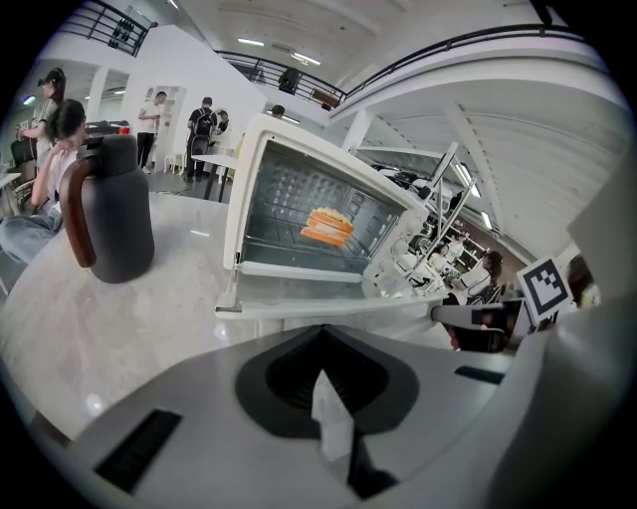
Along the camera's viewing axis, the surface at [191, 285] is 8.1 in out.
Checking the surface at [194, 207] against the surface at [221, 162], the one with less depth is the surface at [194, 207].
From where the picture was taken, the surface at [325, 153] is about 7.4 in away.
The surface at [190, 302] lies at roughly 7.2 in from the camera.
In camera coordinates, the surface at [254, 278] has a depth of 11.2 in.
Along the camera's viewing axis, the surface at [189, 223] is 13.0 in out.
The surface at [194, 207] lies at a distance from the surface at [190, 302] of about 14.9 in.
